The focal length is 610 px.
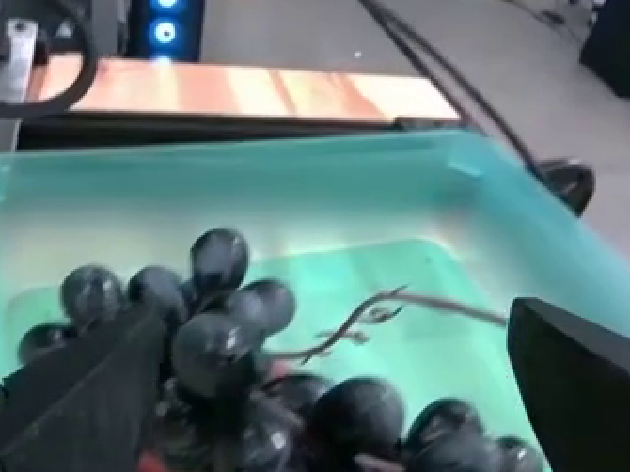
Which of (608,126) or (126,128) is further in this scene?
(608,126)

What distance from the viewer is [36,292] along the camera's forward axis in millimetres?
271

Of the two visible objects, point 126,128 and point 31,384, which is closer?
point 31,384

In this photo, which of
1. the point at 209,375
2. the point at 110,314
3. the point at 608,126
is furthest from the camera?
the point at 608,126

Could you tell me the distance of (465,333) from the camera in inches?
12.03

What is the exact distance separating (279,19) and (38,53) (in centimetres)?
265.5

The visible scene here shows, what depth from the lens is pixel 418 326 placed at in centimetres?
30.4

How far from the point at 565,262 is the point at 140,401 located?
240mm

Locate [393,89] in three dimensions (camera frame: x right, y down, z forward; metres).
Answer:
(0.066, -0.124, 0.520)

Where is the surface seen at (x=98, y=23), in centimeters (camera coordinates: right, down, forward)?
(-46.4, -45.6, 129.1)

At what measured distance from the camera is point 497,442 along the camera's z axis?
0.149 m

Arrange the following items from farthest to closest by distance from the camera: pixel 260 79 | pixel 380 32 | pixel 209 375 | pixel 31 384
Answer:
pixel 380 32 → pixel 260 79 → pixel 209 375 → pixel 31 384

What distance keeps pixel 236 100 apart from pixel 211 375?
354mm

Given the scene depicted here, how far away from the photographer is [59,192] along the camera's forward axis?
25.8 cm

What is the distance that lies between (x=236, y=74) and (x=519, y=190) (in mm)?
266

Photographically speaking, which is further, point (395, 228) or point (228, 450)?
point (395, 228)

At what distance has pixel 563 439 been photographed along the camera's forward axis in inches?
3.64

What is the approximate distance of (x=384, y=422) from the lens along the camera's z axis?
140mm

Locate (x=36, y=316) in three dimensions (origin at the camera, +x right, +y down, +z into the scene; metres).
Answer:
(-0.121, 0.035, 0.261)

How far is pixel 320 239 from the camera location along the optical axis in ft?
1.097

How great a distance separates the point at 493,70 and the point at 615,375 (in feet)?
10.112

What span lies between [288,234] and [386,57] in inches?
104.36

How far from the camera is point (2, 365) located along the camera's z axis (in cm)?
23.9
